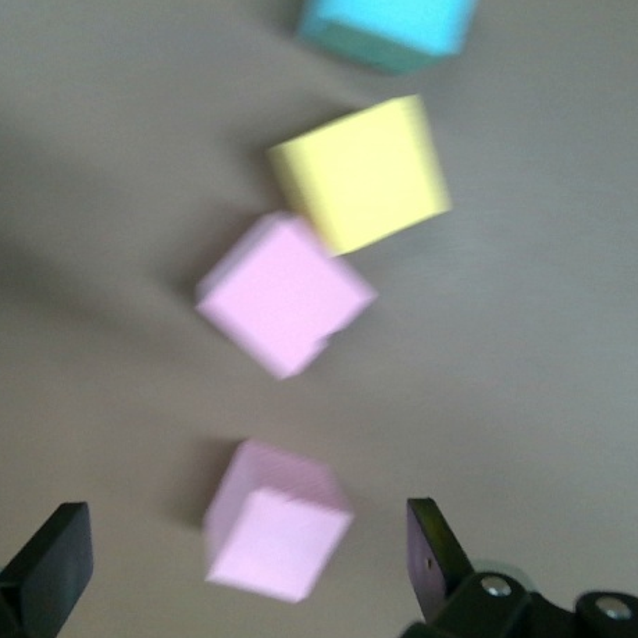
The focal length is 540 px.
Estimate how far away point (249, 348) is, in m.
0.333
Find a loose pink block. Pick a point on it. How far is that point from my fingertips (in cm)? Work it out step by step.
Where the fingertips would meet: pixel (250, 506), depth ≈ 16.4 cm
Loose pink block: pixel (275, 531), depth ≈ 30.2 cm
Forward = object depth - fingertip depth = 30.2 - 16.4 = 13.8 cm
Right of the fingertips ≈ 0.5 cm
Down from the fingertips ≈ 6.5 cm
Total distance = √(forward² + right² + down²) = √(13.8² + 0.5² + 6.5²) = 15.3 cm
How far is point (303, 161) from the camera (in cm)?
25.2
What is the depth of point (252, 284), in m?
0.264
